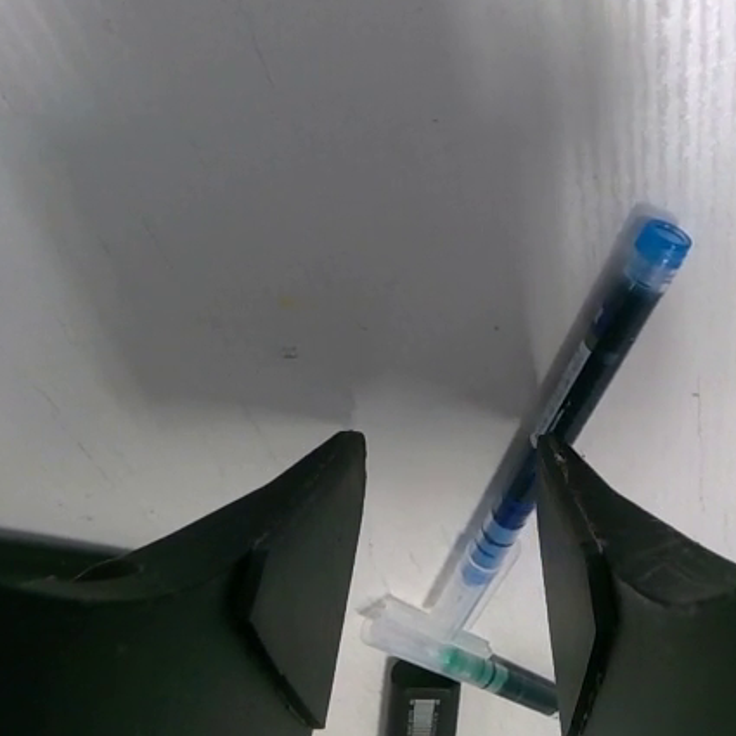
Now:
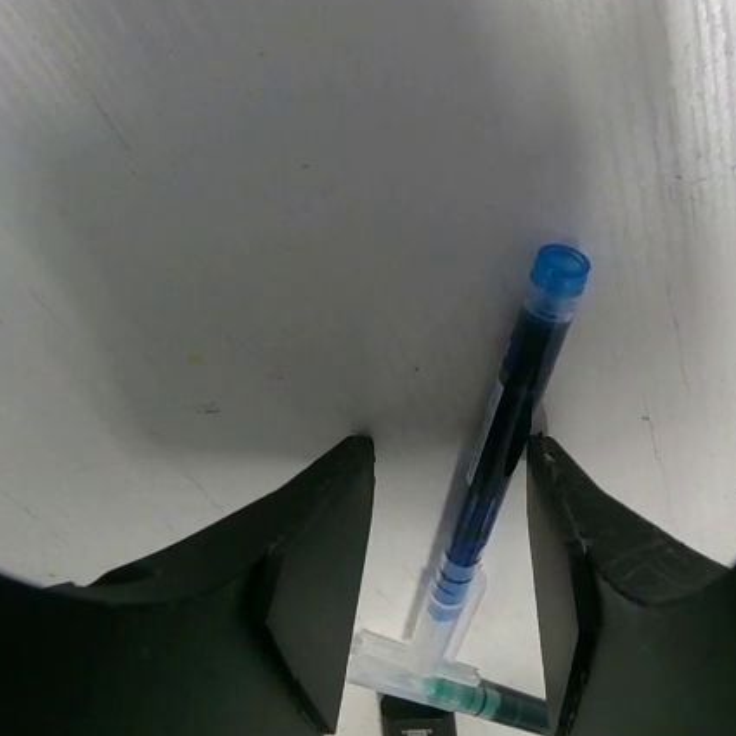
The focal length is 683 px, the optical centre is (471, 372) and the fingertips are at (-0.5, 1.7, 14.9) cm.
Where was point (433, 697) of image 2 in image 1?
[446, 666]
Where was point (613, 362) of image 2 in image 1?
[678, 338]
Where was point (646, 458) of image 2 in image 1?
[690, 434]
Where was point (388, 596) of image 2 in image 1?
[419, 561]
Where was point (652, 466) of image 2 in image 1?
[693, 443]
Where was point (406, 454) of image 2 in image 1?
[458, 416]
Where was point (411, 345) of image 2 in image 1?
[493, 307]
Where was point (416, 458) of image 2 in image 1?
[470, 419]
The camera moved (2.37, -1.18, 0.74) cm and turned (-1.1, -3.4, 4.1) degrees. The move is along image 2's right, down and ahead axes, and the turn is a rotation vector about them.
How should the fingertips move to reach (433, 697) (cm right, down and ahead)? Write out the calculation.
Match in image 1: (446, 666)
Lens distortion: small
With the camera's turn undone = (446, 666) rotated by (1.1, 3.4, -4.1) degrees = (507, 650)
Parallax in x = 507 - 433 = 74 px
Pixels from centre = 507 - 471 = 36 px
Depth = (focal length * move right - pixels from centre * move ahead) / parallax = (683 * 2.37 - 36 * 0.74) / 74 = (1618.71 - 26.64) / 74 = 1592.07 / 74 = 21.5 cm
Right of the camera = (x - centre x) * depth / focal length = (433 - 471) * 21.5 / 683 = -1.2 cm
Down from the camera = (y - centre y) * depth / focal length = (697 - 372) * 21.5 / 683 = 10.2 cm
From the fingertips = (right, down, depth) - fingertips = (-1.2, 10.2, 21.5) - (-0.5, 1.7, 14.9) = (-0.7, 8.5, 6.6) cm
Between the fingers? no
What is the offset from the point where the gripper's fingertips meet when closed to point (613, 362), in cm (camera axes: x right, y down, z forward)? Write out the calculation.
Match in image 1: (678, 338)
Lens distortion: small
With the camera's turn undone = (678, 338) rotated by (1.1, 3.4, -4.1) degrees = (720, 308)
Parallax in x = 720 - 613 = 107 px
Pixels from centre = 720 - 471 = 249 px
Depth = (focal length * move right - pixels from centre * move ahead) / parallax = (683 * 2.37 - 249 * 0.74) / 107 = (1618.71 - 184.26) / 107 = 1434.45 / 107 = 13.4 cm
Right of the camera = (x - centre x) * depth / focal length = (613 - 471) * 13.4 / 683 = 2.8 cm
Down from the camera = (y - centre y) * depth / focal length = (362 - 372) * 13.4 / 683 = -0.2 cm
From the fingertips = (right, down, depth) - fingertips = (2.8, -0.2, 13.4) - (-0.5, 1.7, 14.9) = (3.3, -1.9, -1.5) cm
Between the fingers? no
